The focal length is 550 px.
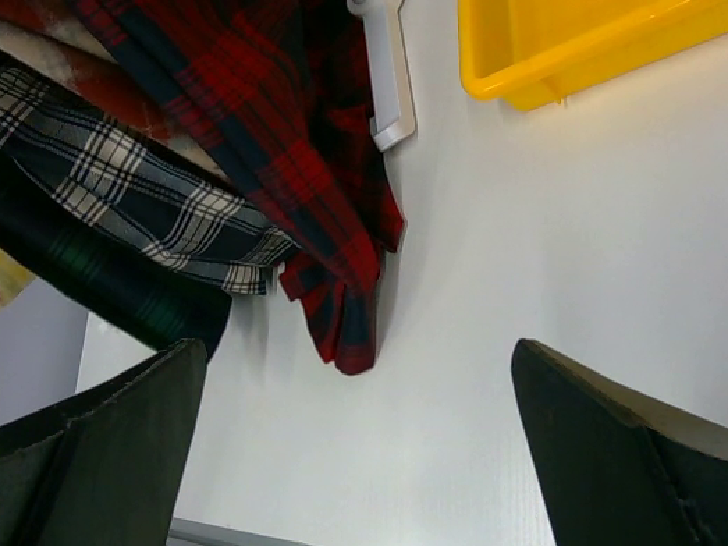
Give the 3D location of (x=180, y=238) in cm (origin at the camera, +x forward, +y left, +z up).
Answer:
(46.0, 15.5, 2.9)

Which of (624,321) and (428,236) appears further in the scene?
(428,236)

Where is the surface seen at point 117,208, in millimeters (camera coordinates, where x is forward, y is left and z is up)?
(428, 194, 51)

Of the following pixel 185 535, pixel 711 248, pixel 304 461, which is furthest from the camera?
pixel 185 535

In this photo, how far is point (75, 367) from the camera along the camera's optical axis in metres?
0.873

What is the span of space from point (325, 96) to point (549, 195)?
0.269 meters

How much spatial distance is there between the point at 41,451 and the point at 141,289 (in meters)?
0.419

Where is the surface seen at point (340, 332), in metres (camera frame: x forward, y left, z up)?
(0.448, 0.019, -0.049)

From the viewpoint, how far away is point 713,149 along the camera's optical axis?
31.5cm

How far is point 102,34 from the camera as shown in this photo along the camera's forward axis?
0.326m

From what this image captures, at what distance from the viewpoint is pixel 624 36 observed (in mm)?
317

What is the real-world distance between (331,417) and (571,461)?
37.5 cm

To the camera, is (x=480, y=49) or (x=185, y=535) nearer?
(x=480, y=49)

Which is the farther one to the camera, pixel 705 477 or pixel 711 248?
pixel 711 248

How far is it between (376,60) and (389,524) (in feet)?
1.287

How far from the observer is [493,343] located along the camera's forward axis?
0.381m

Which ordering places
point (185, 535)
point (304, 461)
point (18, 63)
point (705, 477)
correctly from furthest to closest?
point (185, 535) → point (304, 461) → point (18, 63) → point (705, 477)

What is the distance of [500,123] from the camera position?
41.8 cm

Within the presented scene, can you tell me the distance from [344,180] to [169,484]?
14.58 inches

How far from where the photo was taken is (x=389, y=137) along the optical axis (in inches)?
18.56

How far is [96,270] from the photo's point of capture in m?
0.447

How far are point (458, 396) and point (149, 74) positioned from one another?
0.976 feet

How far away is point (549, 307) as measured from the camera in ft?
1.179
